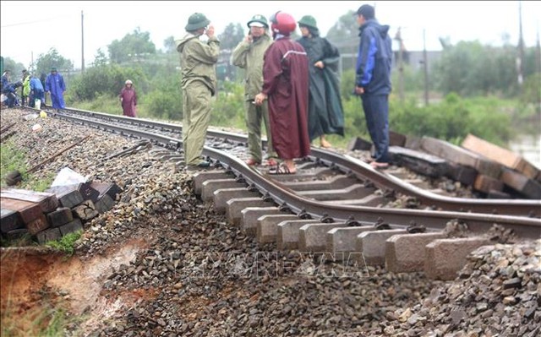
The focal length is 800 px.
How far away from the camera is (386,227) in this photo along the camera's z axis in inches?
241

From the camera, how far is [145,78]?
13.2 feet

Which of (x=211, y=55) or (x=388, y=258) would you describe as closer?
(x=211, y=55)

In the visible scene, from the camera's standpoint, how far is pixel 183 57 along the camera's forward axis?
14.2 ft

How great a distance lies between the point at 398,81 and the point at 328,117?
14499 millimetres

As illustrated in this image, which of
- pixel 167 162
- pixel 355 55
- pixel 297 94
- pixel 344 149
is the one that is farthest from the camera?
pixel 355 55

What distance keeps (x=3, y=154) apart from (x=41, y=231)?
460mm

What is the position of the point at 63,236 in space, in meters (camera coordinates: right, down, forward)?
(-0.76, 0.25, 2.95)

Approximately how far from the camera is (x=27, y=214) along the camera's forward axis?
2.76m

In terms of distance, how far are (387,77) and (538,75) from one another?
8705 mm

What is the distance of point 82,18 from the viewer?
3.52 m

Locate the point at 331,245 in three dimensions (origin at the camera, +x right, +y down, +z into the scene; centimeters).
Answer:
(42, 53, 554)

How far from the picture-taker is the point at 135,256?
11.0 feet

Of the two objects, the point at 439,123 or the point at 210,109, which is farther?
the point at 439,123

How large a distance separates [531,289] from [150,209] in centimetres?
243

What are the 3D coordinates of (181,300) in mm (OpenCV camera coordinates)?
(-397, 587, 3562)

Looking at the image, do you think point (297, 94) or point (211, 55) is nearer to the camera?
point (211, 55)

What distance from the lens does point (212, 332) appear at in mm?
3717

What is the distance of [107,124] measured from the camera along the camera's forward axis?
3.68 m

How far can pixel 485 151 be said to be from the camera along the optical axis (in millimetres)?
11602

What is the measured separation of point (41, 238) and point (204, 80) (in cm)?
187

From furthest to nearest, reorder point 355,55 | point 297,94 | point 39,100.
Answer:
point 355,55 > point 297,94 > point 39,100

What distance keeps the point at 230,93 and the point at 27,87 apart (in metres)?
2.69
